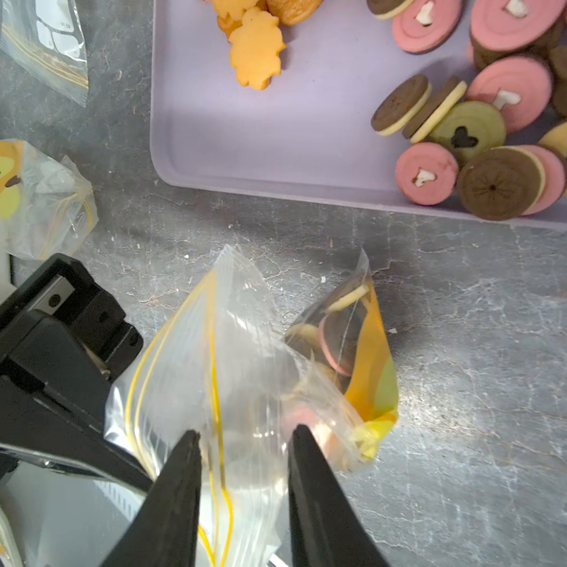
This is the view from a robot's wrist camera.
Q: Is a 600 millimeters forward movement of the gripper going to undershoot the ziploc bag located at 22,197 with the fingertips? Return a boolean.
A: false
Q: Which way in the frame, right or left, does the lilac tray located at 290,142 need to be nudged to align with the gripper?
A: left
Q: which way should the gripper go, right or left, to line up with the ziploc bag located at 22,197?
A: left
